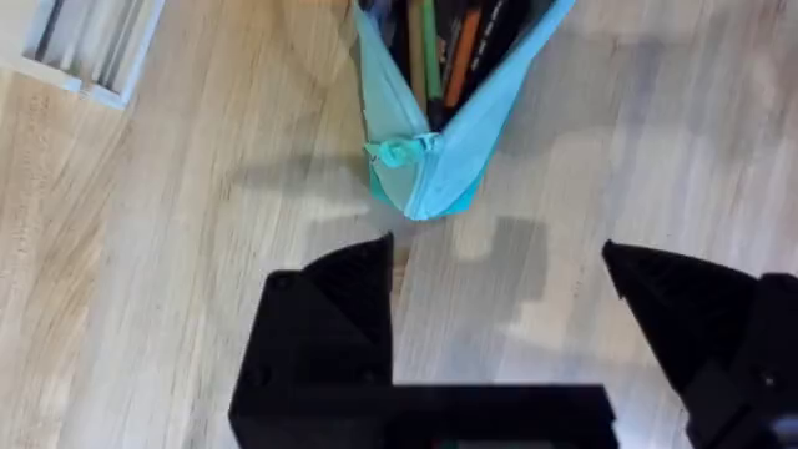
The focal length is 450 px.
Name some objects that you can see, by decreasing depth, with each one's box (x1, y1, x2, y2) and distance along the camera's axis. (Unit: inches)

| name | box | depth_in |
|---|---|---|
| orange pencil | [444, 4, 481, 109] | 12.8 |
| white tray | [0, 0, 165, 109] | 12.7 |
| green pencil | [423, 0, 443, 131] | 12.5 |
| light blue pencil case | [355, 0, 575, 220] | 10.9 |

